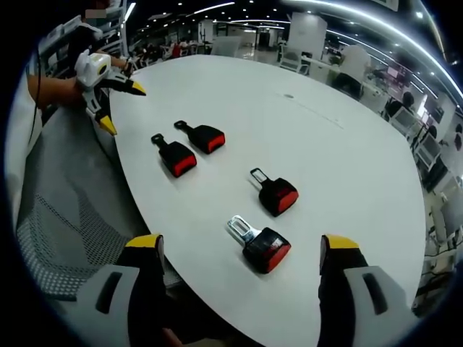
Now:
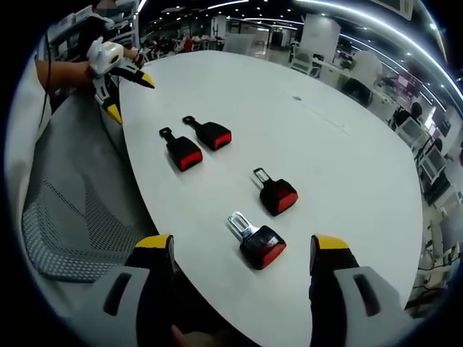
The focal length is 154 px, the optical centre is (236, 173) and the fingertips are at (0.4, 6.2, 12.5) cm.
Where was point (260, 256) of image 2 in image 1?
[265, 259]
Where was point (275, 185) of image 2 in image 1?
[273, 185]
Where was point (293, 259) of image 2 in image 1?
[299, 260]
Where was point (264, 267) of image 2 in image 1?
[269, 270]
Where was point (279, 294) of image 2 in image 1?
[287, 297]
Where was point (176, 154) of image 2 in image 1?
[170, 160]
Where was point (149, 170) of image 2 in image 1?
[143, 178]
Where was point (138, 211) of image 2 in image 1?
[134, 221]
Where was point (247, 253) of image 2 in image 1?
[250, 257]
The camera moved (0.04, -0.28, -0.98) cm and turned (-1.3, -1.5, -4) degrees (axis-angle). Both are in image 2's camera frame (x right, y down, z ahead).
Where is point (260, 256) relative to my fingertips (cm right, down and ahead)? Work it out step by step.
Same point in image 1: (265, 259)
Lens distortion: too large to triangulate
Estimated depth ≈ 17.8 cm
Right of the camera ≈ 3.2 cm
Down from the camera ≈ 10.8 cm
Offset = (right, down, depth) − fingertips = (3.2, 10.8, 17.8) − (0.4, 6.2, 12.5) = (2.8, 4.6, 5.3) cm
Would the fingertips close on that exact spot? no
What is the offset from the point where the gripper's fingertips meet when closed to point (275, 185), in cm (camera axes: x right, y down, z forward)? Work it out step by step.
Same point in image 1: (273, 185)
Lens distortion: small
With the camera's turn undone = (273, 185) rotated by (1.3, 1.5, 4) degrees = (276, 184)
Shift in x = 276 − 275 = 1 px, too small to triangulate
Estimated depth ≈ 25.4 cm
Right of the camera ≈ 6.6 cm
Down from the camera ≈ 2.0 cm
Offset = (right, down, depth) − fingertips = (6.6, 2.0, 25.4) − (0.4, 6.2, 12.5) = (6.2, -4.2, 12.9) cm
Would the fingertips close on that exact spot? no
